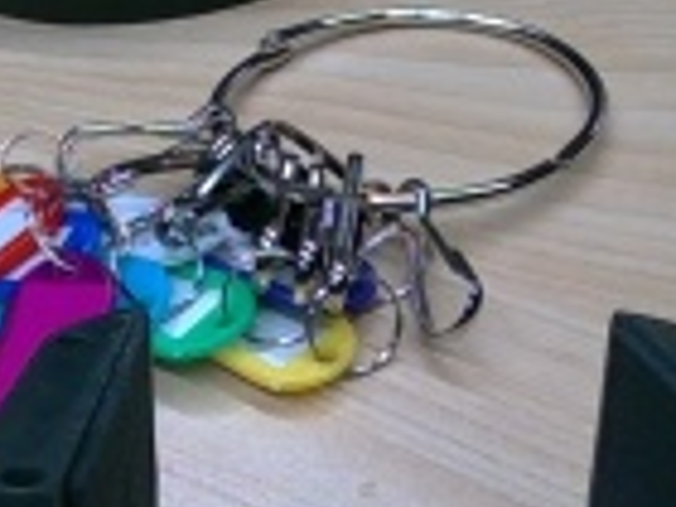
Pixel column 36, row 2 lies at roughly 28.2 centimeters from the camera.
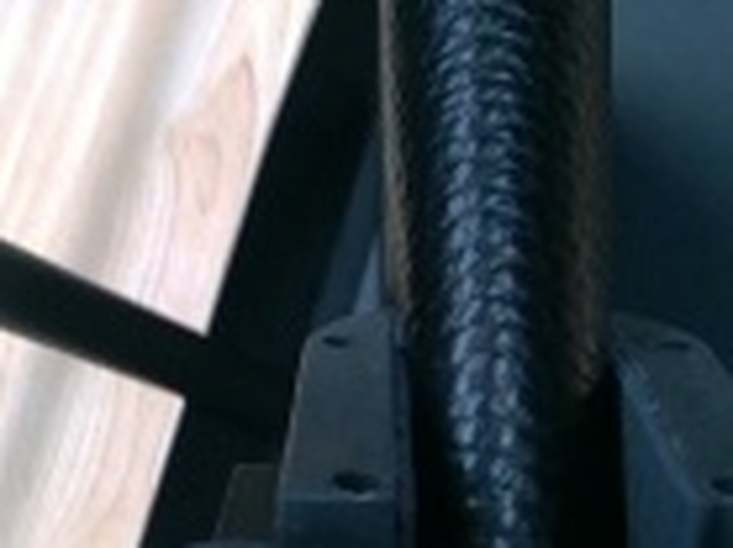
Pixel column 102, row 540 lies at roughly 25.3 centimeters from the camera.
